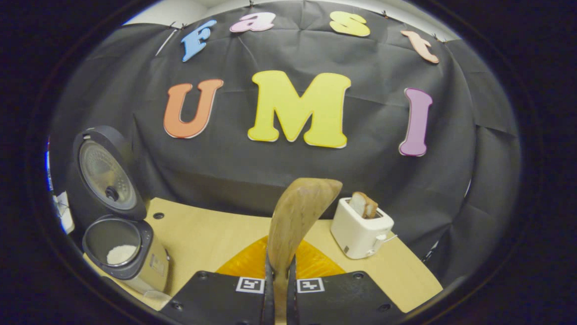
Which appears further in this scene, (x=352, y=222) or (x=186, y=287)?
(x=352, y=222)

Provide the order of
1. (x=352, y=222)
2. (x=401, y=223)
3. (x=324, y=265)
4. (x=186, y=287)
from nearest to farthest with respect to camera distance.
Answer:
1. (x=186, y=287)
2. (x=324, y=265)
3. (x=352, y=222)
4. (x=401, y=223)

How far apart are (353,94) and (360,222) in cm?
48.1

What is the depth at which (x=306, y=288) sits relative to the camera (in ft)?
0.182

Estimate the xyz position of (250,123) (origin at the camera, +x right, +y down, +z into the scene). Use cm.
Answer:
(-14.0, -17.1, 59.7)

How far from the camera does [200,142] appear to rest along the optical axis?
0.622 metres

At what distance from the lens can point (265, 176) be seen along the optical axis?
60.6 centimetres

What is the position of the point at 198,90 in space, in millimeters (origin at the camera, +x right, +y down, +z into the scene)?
(-407, -398, 615)

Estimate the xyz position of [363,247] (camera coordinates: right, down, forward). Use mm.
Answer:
(220, 265, 370)

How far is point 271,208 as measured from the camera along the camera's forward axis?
2.116 ft

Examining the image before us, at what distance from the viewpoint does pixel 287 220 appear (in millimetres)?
84

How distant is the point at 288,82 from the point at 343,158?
373 millimetres

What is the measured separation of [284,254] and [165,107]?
923 millimetres

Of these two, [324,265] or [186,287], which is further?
[324,265]

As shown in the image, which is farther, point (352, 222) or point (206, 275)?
point (352, 222)

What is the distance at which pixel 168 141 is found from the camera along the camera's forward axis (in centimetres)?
63.0

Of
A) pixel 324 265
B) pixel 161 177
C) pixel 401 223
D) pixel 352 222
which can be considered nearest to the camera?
pixel 324 265

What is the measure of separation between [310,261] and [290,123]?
530 mm

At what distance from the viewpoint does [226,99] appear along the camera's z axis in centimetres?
60.3

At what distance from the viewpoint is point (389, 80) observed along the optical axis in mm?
478

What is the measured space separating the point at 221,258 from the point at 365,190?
1.900 ft

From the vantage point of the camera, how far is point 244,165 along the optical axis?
2.001 ft

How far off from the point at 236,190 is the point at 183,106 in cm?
52.7
